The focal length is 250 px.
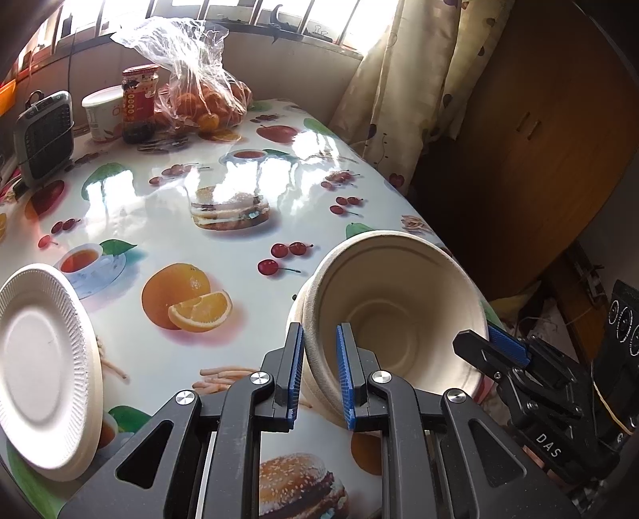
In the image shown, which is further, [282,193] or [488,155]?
[488,155]

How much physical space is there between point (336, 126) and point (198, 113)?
1.708 feet

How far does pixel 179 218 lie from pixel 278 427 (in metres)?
0.240

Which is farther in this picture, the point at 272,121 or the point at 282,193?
the point at 272,121

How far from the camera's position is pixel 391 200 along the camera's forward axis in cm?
38.1

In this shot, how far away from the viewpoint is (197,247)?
0.221 metres

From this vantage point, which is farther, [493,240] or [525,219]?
[493,240]

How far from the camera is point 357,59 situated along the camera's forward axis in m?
0.574

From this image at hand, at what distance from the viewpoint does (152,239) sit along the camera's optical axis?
207mm

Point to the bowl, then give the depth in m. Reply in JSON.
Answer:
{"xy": [395, 315], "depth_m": 0.183}

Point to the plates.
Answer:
(43, 367)

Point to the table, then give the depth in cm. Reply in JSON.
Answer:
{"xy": [239, 255], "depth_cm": 23.2}

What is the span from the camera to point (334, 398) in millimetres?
105

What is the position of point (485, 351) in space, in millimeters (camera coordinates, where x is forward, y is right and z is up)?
(120, 104, -51)

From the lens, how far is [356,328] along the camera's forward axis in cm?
17.5

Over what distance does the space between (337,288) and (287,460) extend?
5.18 inches

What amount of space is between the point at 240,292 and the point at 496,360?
0.205 meters

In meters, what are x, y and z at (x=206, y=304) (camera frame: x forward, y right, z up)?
(0.191, -0.094, -0.030)

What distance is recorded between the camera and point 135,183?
241 mm

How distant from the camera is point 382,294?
178 mm
